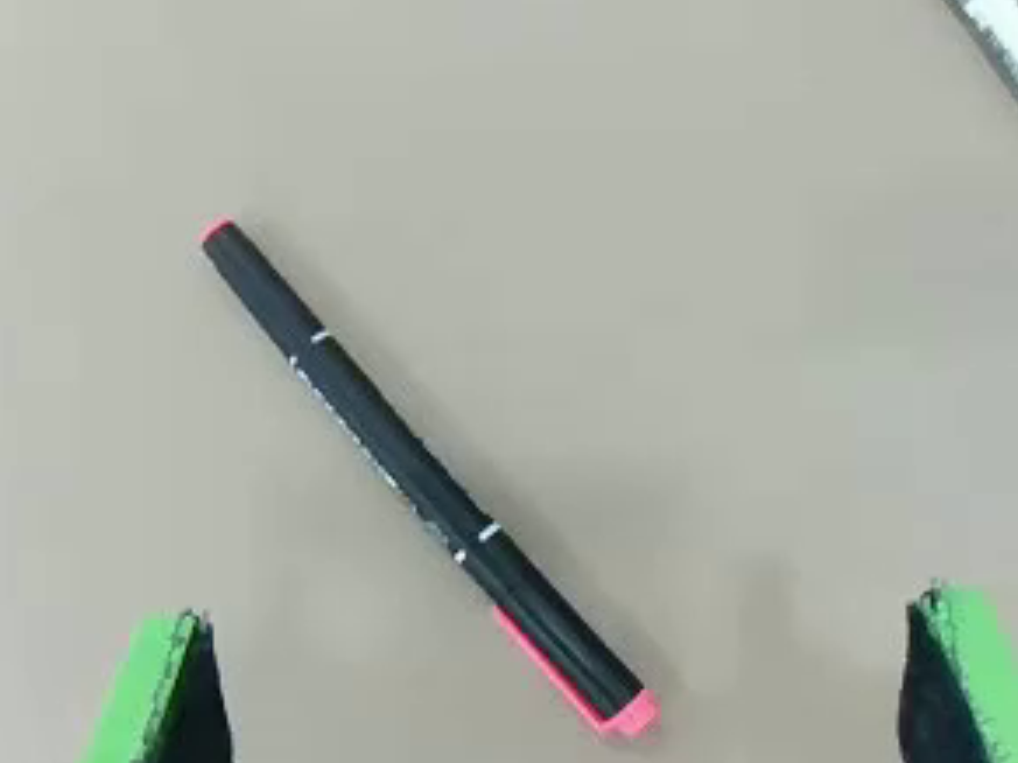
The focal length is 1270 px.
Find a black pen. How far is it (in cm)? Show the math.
Pixel: (533, 610)
Endpoints: (202, 236), (639, 732)
Span in the image = sqrt((639 - 202)^2 + (732 - 236)^2) = 661 px
Physical span ≈ 13.2 cm
Depth = focal length * physical span / span in the image = 1270 * 13.2 / 661 = 25.4 cm
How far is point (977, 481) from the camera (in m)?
0.23
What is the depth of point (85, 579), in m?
0.26
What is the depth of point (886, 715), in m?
0.23
